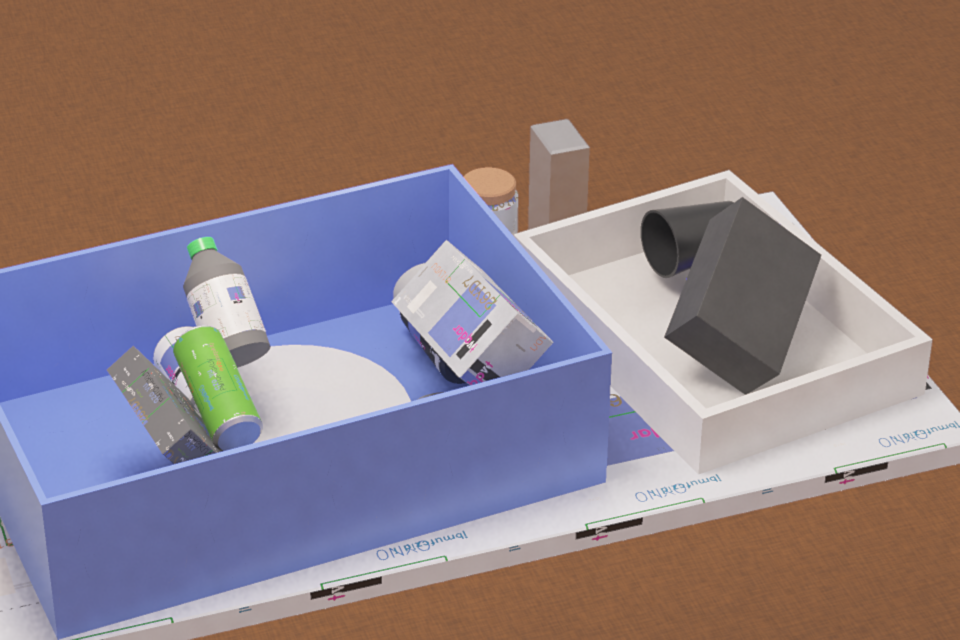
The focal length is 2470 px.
**depth of the box at (743, 296)
Report lengths in feet. Reply in plain English.**
The estimated depth of the box at (743, 296) from the camera is 8.9 feet.

**depth of the bottle at (224, 301)
Report lengths in feet. Reply in plain English.**
The estimated depth of the bottle at (224, 301) from the camera is 8.5 feet.

**depth of the surface at (210, 138)
Report lengths in feet. Reply in plain English.**
The estimated depth of the surface at (210, 138) from the camera is 16.4 feet.

